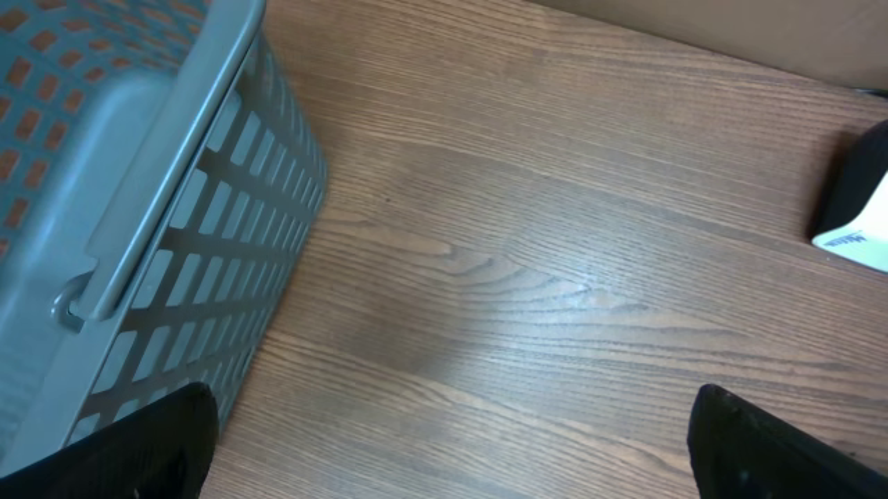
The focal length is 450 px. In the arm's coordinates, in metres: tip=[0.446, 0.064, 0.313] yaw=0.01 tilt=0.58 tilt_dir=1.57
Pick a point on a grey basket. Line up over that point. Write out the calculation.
Grey basket: pixel (164, 168)
Spot straight below the gripper: (443, 329)
Error right in the picture ≈ -0.094 m
Error up in the picture ≈ 0.067 m
Picture right, in the arm's axes = (cos(yaw), sin(yaw)) = (cos(0.01), sin(0.01)) = (1.000, 0.010)
Picture up, in the arm's axes = (-sin(yaw), cos(yaw)) = (-0.010, 1.000)
Move = error right × picture right + error up × picture up = -0.094 × (1.000, 0.010) + 0.067 × (-0.010, 1.000) = (-0.095, 0.066) m
New position = tip + move = (0.446, 0.064) + (-0.095, 0.066) = (0.351, 0.130) m
Length of the move = √((-0.095)² + 0.066²) = 0.116 m
Lined up before moving (within 0.02 m)? 0.116 ≥ 0.02, so no
